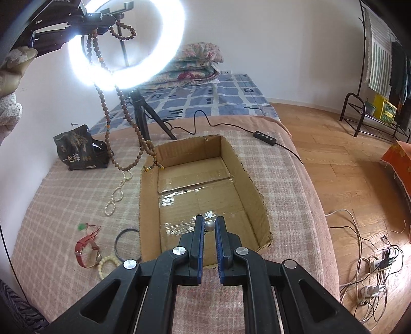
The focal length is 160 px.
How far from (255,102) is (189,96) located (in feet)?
1.223

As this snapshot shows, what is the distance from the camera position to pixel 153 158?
33.6 cm

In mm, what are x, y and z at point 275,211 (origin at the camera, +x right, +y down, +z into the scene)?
(126, 60, 266)

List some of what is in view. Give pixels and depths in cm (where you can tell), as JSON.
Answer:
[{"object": "cream bead bracelet", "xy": [105, 266]}, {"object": "open cardboard box", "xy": [254, 184]}, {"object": "red watch", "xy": [83, 253]}, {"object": "necklace", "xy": [123, 107]}, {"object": "black snack bag", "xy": [77, 149], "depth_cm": 37.6}, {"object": "small silver bead", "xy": [209, 226], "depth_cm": 13.1}]

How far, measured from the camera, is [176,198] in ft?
0.994

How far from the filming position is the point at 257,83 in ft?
4.374

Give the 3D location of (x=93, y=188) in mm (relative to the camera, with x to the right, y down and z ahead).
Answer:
(-314, 25, 357)

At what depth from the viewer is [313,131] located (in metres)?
1.033

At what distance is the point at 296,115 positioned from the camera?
1.229 metres

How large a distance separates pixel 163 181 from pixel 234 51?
1.469 metres

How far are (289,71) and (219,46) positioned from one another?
732 mm

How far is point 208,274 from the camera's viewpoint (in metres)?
0.208

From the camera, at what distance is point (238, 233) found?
0.790ft

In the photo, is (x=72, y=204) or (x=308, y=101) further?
(x=308, y=101)

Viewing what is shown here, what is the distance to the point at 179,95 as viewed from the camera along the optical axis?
838 mm

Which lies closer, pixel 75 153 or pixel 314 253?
pixel 314 253

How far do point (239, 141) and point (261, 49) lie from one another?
134.6 cm

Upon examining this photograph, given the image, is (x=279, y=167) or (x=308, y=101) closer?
(x=279, y=167)
